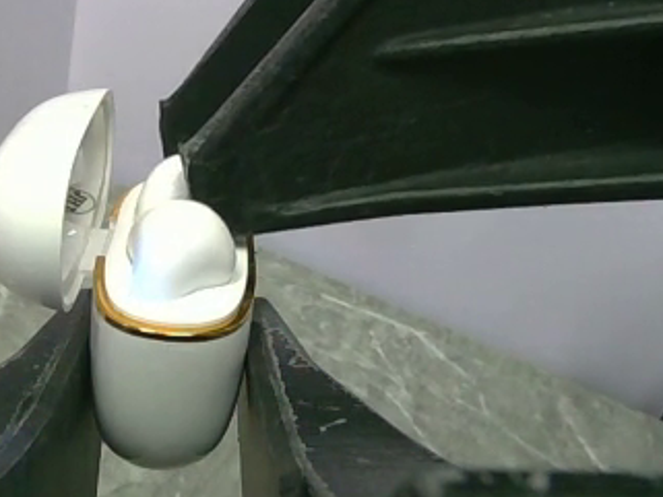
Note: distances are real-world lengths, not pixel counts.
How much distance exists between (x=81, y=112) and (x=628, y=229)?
667mm

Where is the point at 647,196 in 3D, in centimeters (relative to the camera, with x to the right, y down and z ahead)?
(4.4, -0.7, 12.0)

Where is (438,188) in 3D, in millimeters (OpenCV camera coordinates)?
(15, -9, 122)

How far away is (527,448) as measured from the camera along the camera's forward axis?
63.7 cm

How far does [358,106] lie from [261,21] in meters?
0.051

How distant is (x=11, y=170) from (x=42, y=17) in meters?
0.829

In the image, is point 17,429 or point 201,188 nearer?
point 17,429

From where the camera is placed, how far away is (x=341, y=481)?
0.071 metres

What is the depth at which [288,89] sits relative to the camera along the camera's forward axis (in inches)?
4.53

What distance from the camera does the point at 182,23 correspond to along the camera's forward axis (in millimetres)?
840

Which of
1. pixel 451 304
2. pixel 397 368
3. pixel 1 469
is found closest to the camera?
pixel 1 469

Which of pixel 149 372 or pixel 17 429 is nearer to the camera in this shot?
pixel 17 429

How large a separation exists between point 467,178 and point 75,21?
0.874m

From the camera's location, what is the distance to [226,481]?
0.517 meters

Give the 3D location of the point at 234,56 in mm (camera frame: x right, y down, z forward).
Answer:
(-19, -38, 160)

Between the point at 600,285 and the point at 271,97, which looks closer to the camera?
the point at 271,97

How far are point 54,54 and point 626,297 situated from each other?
647 millimetres

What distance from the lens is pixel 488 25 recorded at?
0.116m

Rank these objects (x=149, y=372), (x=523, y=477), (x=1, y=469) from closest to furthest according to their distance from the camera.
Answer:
(x=523, y=477) < (x=1, y=469) < (x=149, y=372)

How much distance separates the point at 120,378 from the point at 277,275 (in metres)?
0.678

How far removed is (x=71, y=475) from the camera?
10.0 cm

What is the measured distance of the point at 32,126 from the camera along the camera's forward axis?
11.6cm

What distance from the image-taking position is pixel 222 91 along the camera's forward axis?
0.161m
